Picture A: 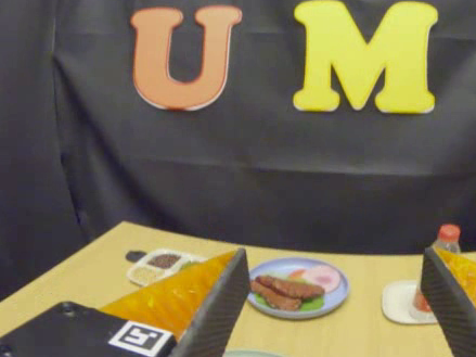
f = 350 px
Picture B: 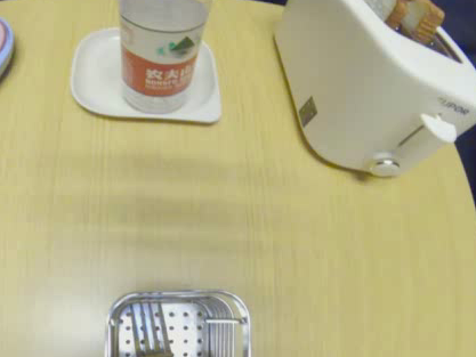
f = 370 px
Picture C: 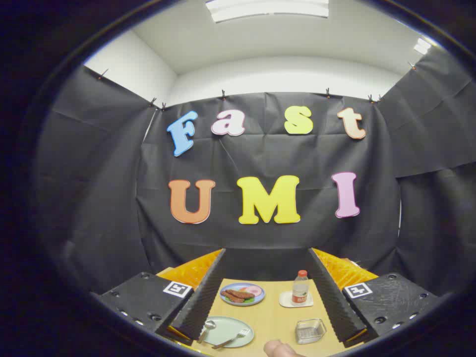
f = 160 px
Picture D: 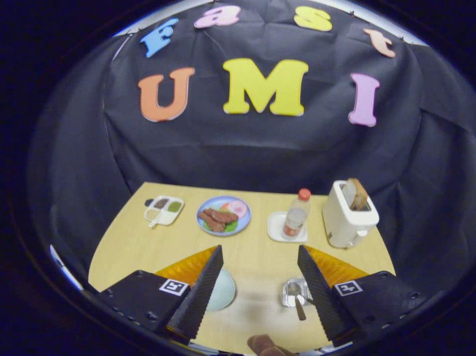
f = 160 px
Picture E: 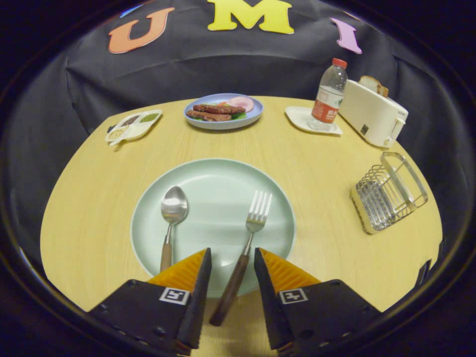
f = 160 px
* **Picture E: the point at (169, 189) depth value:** 22.4cm
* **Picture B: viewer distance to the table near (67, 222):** 27.4cm
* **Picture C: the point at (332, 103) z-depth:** 87.0cm
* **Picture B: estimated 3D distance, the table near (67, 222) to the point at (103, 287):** 6.9cm
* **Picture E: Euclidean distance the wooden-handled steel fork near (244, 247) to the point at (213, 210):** 7.3cm
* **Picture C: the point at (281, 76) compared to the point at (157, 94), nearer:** The point at (281, 76)
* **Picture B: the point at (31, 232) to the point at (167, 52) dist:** 19.7cm
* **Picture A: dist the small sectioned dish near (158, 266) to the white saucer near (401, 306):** 49.8cm
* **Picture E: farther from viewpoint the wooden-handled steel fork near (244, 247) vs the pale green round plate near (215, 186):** The pale green round plate
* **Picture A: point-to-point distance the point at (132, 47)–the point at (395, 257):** 92.6cm
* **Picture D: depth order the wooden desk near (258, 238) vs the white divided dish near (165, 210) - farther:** The white divided dish
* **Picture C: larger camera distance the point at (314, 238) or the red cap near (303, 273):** The point at (314, 238)
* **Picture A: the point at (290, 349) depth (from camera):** 50.7cm
